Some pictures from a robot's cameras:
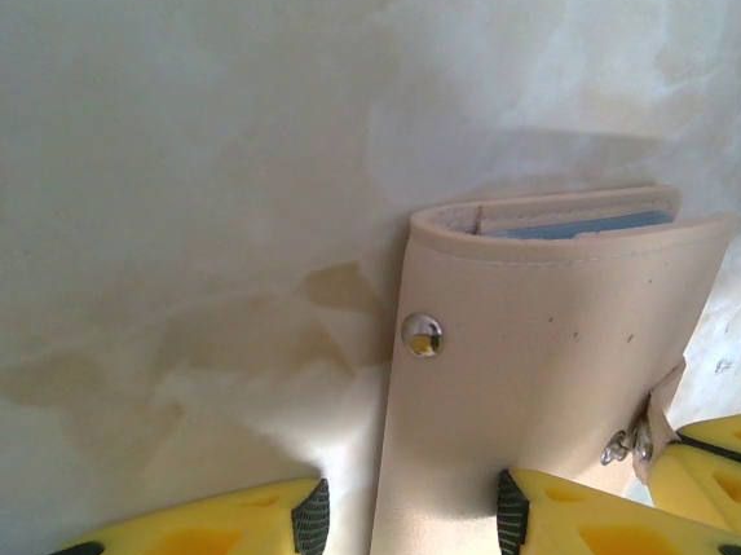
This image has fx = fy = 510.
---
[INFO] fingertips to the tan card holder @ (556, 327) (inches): 1.6
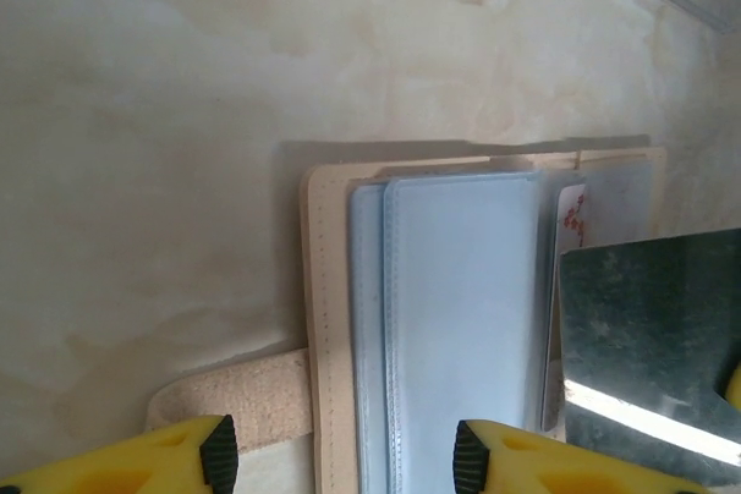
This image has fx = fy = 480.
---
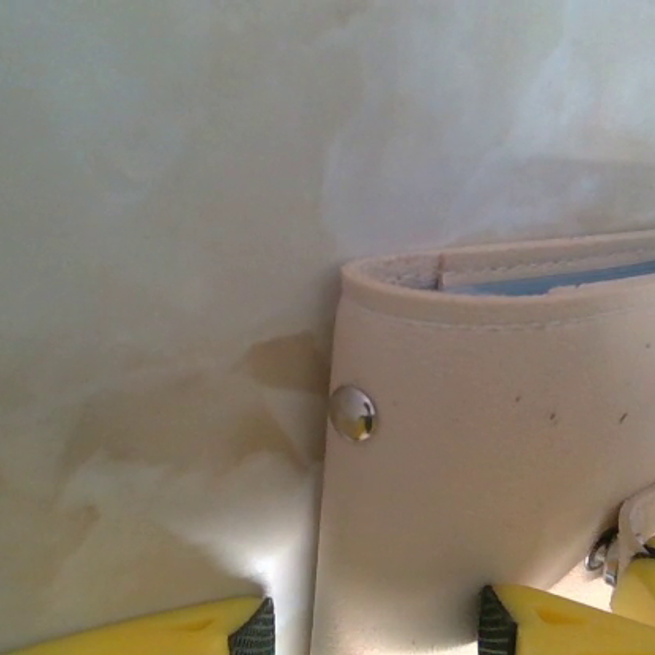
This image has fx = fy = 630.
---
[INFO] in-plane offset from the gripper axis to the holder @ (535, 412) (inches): 0.8 right; 1.4 up
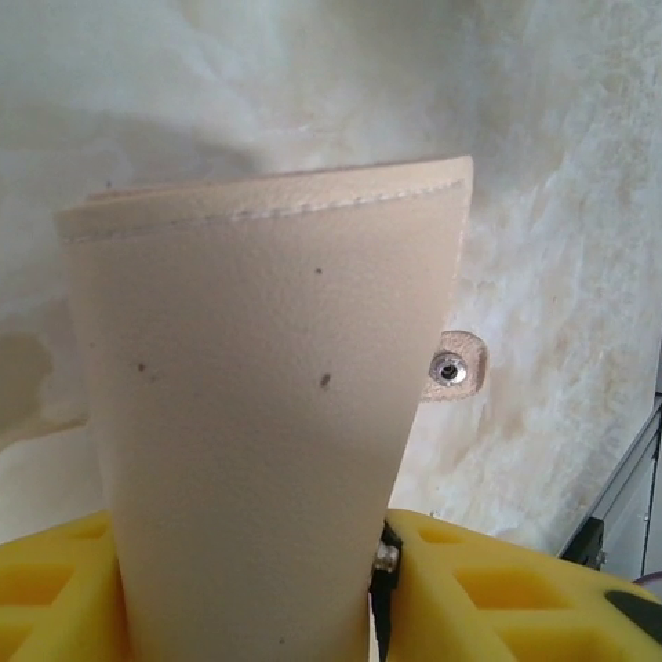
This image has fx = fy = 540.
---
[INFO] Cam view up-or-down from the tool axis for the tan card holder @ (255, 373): up
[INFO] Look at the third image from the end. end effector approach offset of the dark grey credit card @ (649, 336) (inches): 2.0
